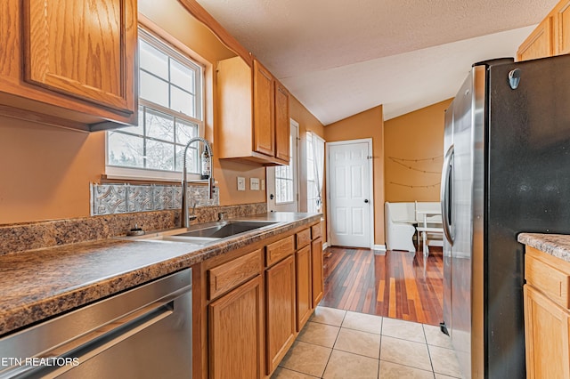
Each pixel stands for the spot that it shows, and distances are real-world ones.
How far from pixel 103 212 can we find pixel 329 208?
4.38 meters

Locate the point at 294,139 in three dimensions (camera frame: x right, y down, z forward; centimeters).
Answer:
(14, -73, 373)

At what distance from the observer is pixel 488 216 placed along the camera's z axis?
3.98 feet

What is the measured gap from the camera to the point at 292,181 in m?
3.69

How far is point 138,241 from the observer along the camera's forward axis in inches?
43.2

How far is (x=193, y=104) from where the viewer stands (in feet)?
6.26

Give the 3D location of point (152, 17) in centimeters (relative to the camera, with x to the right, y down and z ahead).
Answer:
(-77, -100, 149)

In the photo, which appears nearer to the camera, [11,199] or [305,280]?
[11,199]

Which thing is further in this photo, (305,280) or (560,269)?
(305,280)

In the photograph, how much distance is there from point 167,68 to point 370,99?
3524 mm

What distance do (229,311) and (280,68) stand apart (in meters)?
2.18

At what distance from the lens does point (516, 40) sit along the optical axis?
331 cm

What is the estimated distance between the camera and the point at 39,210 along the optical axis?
98cm

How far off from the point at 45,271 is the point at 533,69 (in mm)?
1993

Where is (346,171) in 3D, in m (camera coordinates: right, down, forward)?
(1.20, -0.36, 5.08)

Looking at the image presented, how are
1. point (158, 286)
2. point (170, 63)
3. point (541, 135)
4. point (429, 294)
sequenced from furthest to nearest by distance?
1. point (429, 294)
2. point (170, 63)
3. point (541, 135)
4. point (158, 286)

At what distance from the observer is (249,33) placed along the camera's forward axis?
6.26 ft

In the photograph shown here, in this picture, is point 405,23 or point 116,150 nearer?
point 116,150

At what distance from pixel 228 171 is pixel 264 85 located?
748mm

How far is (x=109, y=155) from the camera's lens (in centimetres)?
128

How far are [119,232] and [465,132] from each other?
72.8 inches

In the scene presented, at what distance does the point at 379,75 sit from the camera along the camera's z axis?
11.4ft

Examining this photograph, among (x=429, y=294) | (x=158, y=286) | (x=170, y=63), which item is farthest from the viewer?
(x=429, y=294)
